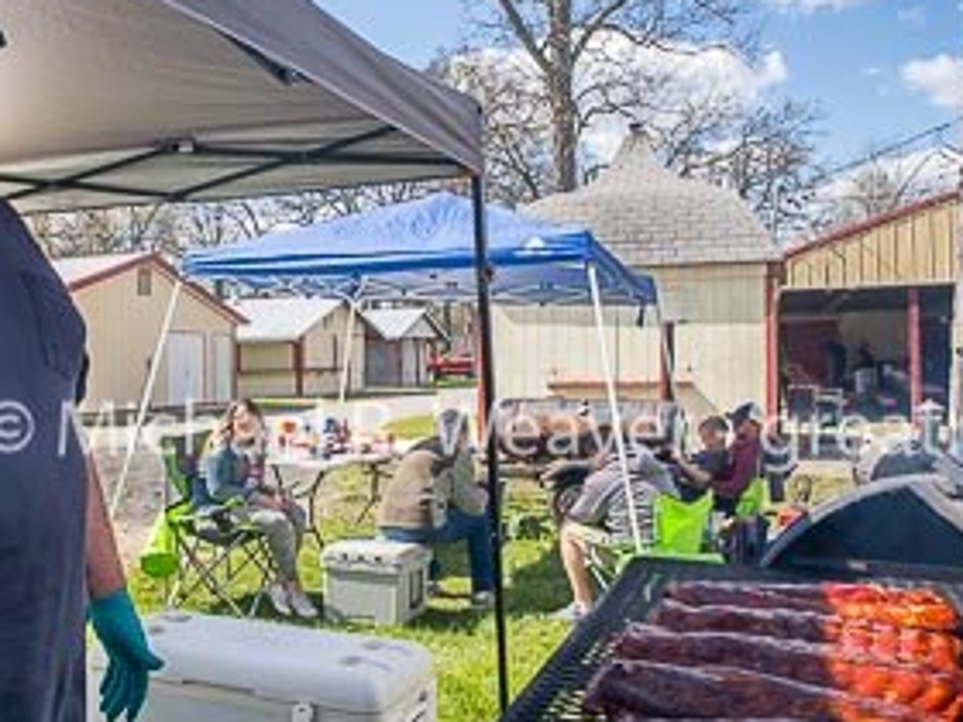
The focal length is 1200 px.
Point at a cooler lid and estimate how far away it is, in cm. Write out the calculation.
Pixel: (290, 661)
Endpoints: (149, 644), (431, 679)
Size in pixels = √((431 − 149)² + (679 − 644)²) = 284 px
Physical size ≈ 60.9 cm
Depth = focal length × physical size ÷ size in pixels = 1200 × 60.9 ÷ 284 = 257.3 cm
